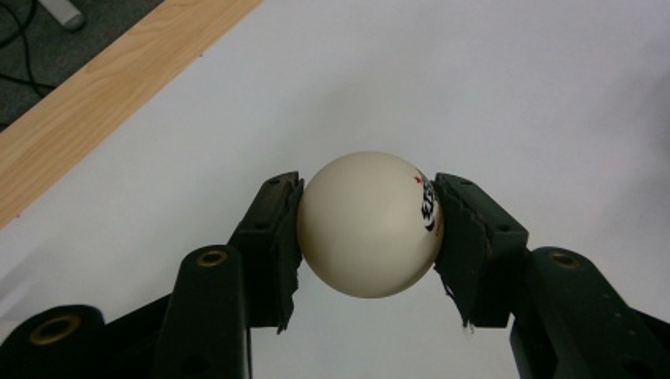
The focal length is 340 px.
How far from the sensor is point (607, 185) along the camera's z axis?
0.265 m

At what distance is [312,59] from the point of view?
30.5 cm

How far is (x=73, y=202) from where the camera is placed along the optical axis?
274 mm

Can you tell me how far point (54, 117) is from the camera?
0.321 metres

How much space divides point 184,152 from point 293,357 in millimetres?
182

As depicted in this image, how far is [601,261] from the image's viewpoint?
0.250m

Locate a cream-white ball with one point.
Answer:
(364, 226)

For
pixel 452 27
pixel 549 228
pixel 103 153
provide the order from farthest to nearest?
pixel 452 27, pixel 103 153, pixel 549 228

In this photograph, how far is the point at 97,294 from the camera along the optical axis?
253mm

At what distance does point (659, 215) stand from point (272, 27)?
1.156 feet

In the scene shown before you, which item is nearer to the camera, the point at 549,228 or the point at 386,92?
the point at 549,228

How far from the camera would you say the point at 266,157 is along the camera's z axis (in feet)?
0.920

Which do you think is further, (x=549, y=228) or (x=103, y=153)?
(x=103, y=153)

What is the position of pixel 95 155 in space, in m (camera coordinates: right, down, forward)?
(-0.201, -0.029, 0.286)

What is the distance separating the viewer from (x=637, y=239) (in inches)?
9.99

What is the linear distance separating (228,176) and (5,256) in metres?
0.180

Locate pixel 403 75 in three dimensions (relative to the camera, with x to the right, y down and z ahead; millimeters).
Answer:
(60, -100, 298)

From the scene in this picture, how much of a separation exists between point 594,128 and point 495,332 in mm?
185
